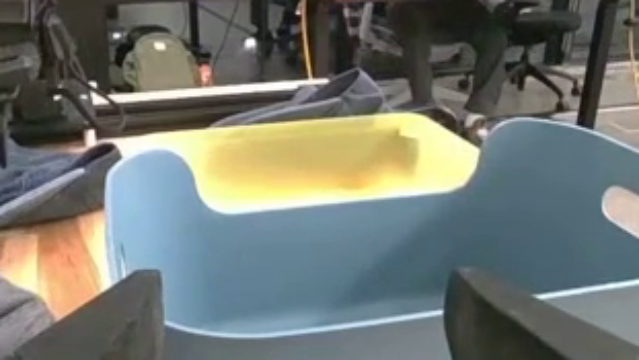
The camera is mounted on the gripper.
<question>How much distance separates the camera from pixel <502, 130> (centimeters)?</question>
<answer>41.4 centimetres</answer>
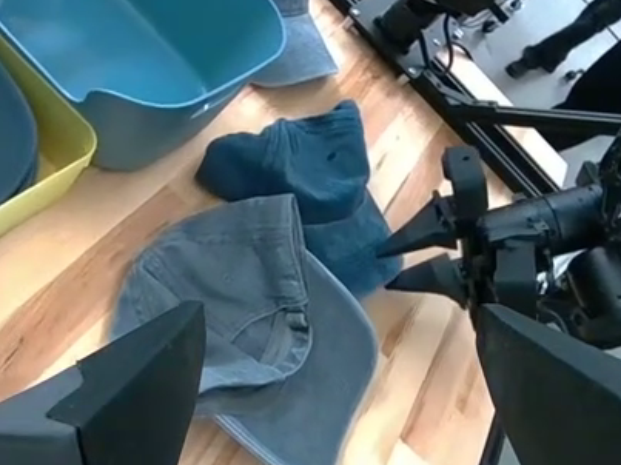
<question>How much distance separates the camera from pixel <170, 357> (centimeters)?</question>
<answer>8.2 centimetres</answer>
